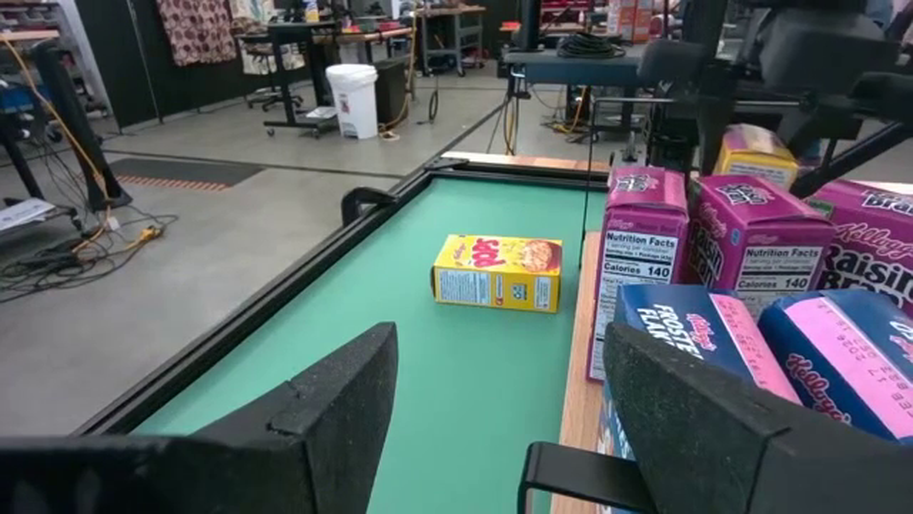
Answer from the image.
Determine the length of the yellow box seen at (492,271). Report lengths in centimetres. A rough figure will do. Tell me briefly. 12 centimeters.
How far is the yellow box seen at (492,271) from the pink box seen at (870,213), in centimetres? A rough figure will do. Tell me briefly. Around 27 centimeters.
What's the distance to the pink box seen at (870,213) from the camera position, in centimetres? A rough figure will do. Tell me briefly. 24 centimeters.
